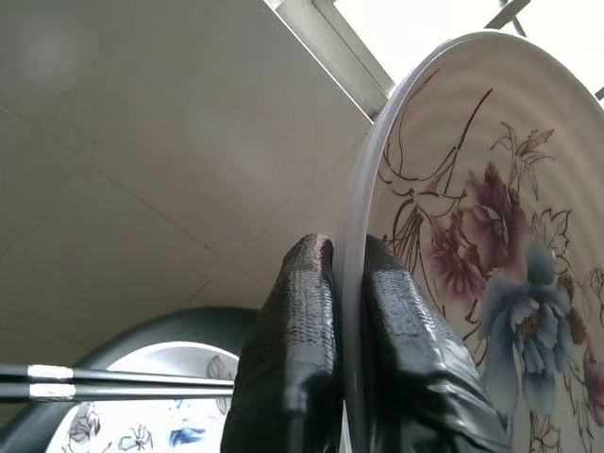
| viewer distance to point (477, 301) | 146 mm. |
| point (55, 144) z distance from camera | 391 mm. |
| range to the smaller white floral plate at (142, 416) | 251 mm. |
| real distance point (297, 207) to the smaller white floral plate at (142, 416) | 275 mm. |
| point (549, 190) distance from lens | 174 mm. |
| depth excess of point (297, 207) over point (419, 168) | 329 mm. |
